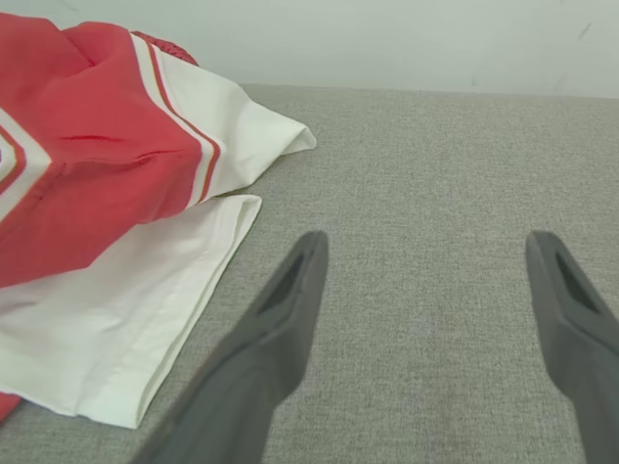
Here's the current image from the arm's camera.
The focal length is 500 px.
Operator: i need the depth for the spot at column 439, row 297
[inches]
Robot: 9.0 in
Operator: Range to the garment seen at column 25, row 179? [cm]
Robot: 20.2 cm
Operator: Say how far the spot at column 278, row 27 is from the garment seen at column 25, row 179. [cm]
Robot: 40.2 cm
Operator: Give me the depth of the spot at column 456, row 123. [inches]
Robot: 13.5 in
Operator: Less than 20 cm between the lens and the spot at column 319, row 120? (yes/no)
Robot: No
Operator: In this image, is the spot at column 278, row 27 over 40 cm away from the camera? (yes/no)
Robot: Yes
